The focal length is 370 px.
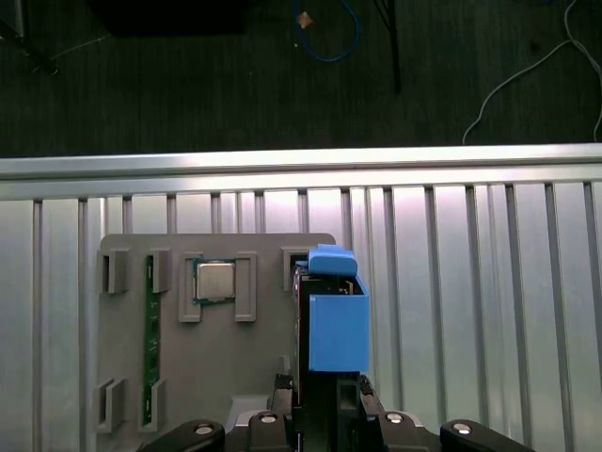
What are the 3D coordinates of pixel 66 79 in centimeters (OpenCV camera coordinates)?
(-73.4, -47.0, 114.9)

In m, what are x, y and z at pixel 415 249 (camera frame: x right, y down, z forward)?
(0.105, 0.017, 0.344)

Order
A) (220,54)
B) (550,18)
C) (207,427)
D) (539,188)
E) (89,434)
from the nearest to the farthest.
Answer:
1. (207,427)
2. (89,434)
3. (539,188)
4. (220,54)
5. (550,18)

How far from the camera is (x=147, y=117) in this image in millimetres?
1151

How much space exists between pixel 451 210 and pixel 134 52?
1185 mm

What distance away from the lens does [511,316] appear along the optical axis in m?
0.344

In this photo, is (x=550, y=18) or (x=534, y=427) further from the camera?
(x=550, y=18)

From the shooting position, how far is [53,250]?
32.6 cm

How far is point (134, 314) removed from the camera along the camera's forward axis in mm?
317

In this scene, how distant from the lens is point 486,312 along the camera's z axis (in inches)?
13.51

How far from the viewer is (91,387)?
1.049 ft

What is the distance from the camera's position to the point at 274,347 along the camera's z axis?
32.3 centimetres

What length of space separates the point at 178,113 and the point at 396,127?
0.692 m

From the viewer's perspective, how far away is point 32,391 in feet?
1.041

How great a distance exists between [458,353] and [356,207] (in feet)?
0.535

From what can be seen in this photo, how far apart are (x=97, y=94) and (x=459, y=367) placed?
1.253 m

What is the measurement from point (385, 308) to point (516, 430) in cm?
16.4

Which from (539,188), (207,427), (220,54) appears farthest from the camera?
(220,54)

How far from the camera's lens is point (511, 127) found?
1223 millimetres

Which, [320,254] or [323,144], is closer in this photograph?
[320,254]

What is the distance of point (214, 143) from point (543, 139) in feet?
3.537

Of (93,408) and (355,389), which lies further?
(93,408)

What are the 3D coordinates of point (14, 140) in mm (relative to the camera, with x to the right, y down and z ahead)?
(-882, -275, 1131)
